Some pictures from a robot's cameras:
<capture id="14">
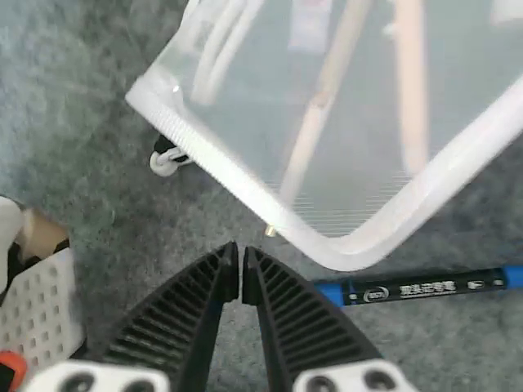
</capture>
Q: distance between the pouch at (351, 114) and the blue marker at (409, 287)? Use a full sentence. A string stretched from the pouch at (351, 114) to the blue marker at (409, 287) would measure 0.088 meters.
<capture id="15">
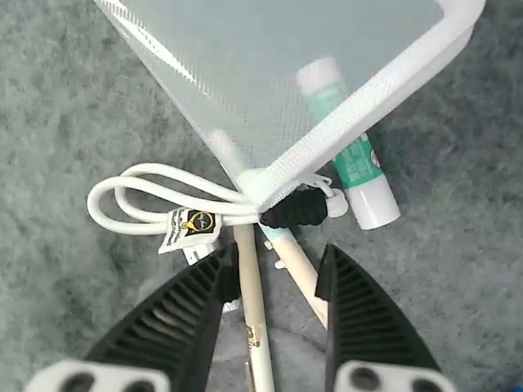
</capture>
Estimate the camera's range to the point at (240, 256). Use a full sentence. The point at (240, 256) has a depth from the camera of 0.199 meters.
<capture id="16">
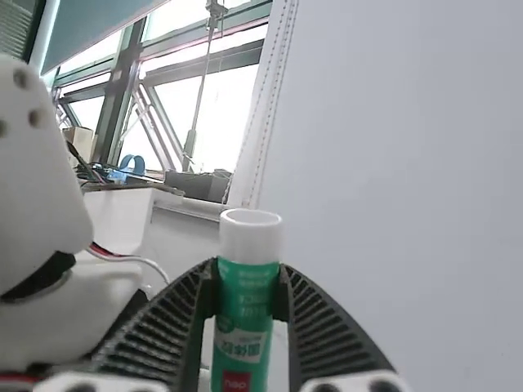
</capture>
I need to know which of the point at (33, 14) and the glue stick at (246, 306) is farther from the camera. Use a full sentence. Of the point at (33, 14) and the glue stick at (246, 306), the camera is farther from the point at (33, 14).
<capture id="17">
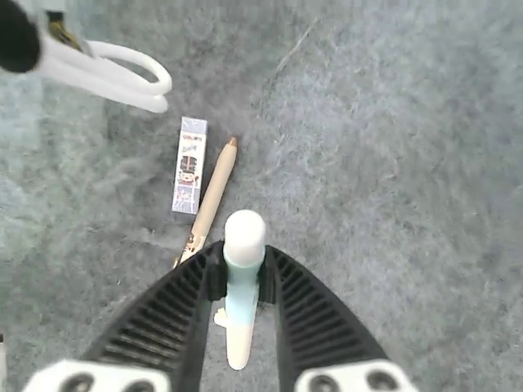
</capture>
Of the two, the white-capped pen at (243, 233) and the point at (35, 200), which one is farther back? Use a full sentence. Ranking the white-capped pen at (243, 233) and the point at (35, 200) by depth, the farther comes out as the point at (35, 200).
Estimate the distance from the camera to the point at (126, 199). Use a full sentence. In camera coordinates, the point at (126, 199) has a depth of 0.251 meters.
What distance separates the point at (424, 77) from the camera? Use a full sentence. Judging by eye, the point at (424, 77) is 0.247 meters from the camera.
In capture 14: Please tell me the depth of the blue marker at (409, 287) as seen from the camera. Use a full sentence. From the lens, the blue marker at (409, 287) is about 0.177 meters away.
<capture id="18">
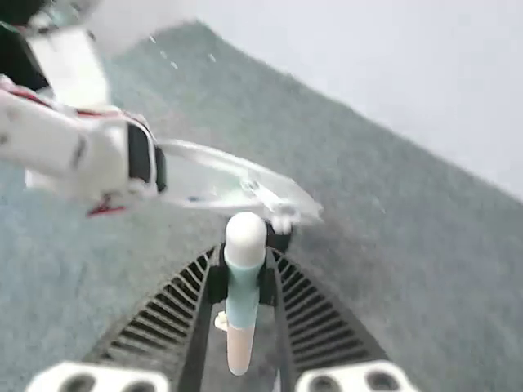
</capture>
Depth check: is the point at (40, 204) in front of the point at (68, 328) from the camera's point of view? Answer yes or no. no
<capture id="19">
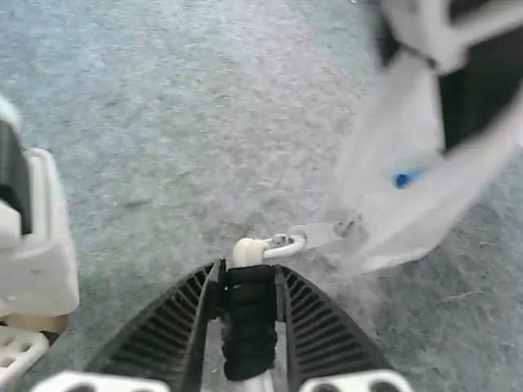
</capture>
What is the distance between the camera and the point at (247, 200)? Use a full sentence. Along the camera's viewing axis, the point at (247, 200) is 0.281 meters out.
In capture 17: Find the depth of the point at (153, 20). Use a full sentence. The camera sees the point at (153, 20) at a depth of 0.241 meters.
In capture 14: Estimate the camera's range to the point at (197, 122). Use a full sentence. Measured from the camera, the point at (197, 122) is 0.185 meters away.
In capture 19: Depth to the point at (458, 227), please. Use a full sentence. In camera coordinates, the point at (458, 227) has a depth of 0.315 meters.
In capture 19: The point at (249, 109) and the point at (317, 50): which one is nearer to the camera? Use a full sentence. Comparing the point at (249, 109) with the point at (317, 50), the nearer to the camera is the point at (249, 109).
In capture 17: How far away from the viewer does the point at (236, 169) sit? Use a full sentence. The point at (236, 169) has a depth from the camera of 0.250 meters.
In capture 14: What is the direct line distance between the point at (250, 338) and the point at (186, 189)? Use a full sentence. As the crow flies, the point at (250, 338) to the point at (186, 189) is 0.088 meters.
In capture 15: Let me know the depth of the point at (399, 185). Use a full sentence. The z-distance from the camera to the point at (399, 185) is 0.186 meters.
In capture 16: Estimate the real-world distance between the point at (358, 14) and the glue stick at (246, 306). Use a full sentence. Taking depth into account, the point at (358, 14) and the glue stick at (246, 306) are 0.523 meters apart.
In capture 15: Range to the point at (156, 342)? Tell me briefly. The depth of the point at (156, 342) is 0.085 meters.
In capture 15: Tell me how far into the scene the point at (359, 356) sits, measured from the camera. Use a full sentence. The estimated depth of the point at (359, 356) from the camera is 0.082 meters.
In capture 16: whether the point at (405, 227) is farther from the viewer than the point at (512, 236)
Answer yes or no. yes
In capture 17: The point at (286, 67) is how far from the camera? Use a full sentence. Measured from the camera, the point at (286, 67) is 0.244 meters away.
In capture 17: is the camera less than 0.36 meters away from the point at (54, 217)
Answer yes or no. yes
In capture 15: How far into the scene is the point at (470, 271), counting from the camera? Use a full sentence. The picture puts the point at (470, 271) at a depth of 0.184 meters.
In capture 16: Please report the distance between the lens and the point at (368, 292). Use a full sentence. The point at (368, 292) appears at a camera distance of 0.424 meters.
